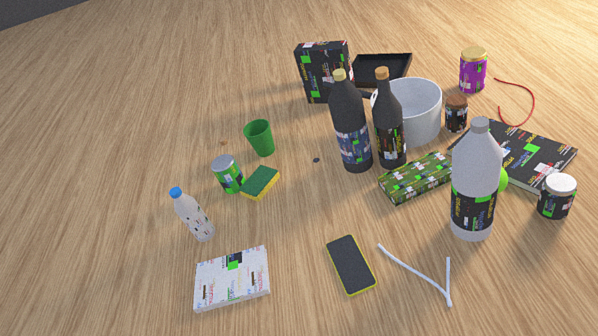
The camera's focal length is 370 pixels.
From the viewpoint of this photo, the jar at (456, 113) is 102.9 cm away.
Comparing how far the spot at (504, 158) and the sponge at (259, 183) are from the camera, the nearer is the spot at (504, 158).
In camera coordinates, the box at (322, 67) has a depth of 124.6 cm.
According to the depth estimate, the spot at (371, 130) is 118.9 cm from the camera.
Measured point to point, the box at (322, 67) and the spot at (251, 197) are 50.0 cm apart.
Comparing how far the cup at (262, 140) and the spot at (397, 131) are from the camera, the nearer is the spot at (397, 131).
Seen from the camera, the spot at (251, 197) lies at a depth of 109.9 cm.
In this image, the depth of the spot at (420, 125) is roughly 102.8 cm.
